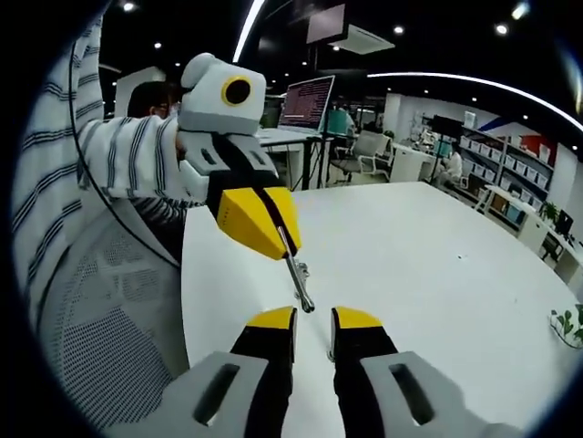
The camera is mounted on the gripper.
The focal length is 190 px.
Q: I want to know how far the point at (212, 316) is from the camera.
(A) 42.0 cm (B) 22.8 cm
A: B
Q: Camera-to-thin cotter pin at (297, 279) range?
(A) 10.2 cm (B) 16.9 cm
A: A
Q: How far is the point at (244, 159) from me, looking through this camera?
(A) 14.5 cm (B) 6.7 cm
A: A
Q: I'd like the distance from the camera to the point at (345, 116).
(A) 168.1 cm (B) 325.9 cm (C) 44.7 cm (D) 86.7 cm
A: A
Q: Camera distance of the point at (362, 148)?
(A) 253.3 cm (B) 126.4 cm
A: A
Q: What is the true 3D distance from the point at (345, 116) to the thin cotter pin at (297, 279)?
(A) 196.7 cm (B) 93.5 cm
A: A
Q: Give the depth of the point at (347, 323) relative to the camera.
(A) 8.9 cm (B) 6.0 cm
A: A
